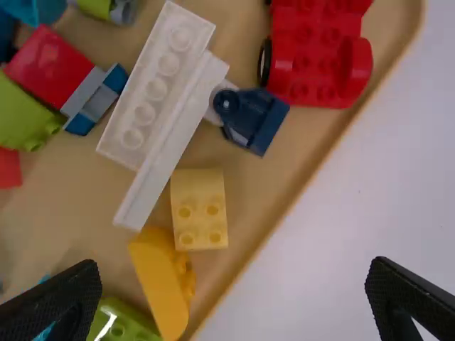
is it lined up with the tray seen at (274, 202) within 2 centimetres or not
No.

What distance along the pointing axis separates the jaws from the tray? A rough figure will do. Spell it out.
Nine centimetres.

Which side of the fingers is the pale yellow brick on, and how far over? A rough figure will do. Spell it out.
Two centimetres left.

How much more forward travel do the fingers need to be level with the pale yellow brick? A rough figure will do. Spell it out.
Seven centimetres.

